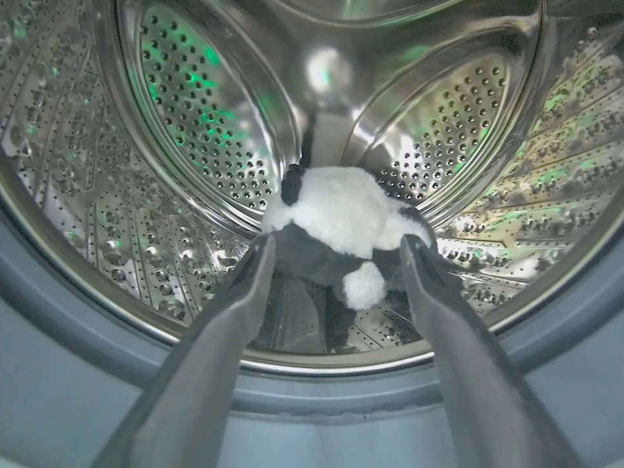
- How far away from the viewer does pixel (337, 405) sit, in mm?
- It's about 190 mm away.
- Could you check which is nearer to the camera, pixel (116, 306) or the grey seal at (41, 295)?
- The grey seal at (41, 295) is closer.
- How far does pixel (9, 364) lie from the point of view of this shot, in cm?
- Close to 13.8 cm.
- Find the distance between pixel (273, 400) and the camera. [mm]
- Pixel (273, 400) sits about 197 mm away.
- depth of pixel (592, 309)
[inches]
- Around 5.2 in.
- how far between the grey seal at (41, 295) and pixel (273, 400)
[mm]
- About 134 mm, straight-line.
